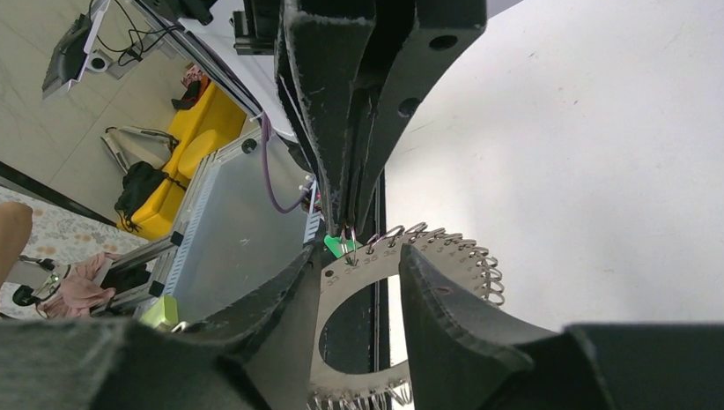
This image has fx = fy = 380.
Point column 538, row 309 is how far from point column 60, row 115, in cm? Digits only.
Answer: 290.9
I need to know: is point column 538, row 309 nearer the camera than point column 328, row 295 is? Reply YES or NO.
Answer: NO.
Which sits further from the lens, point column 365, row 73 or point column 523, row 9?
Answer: point column 523, row 9
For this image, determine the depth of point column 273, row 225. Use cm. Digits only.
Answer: 68.2
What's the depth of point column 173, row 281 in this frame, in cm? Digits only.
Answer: 76.7
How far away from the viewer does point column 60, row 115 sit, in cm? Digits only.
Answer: 233.4
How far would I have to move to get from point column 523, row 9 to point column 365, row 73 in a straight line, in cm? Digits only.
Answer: 64.6
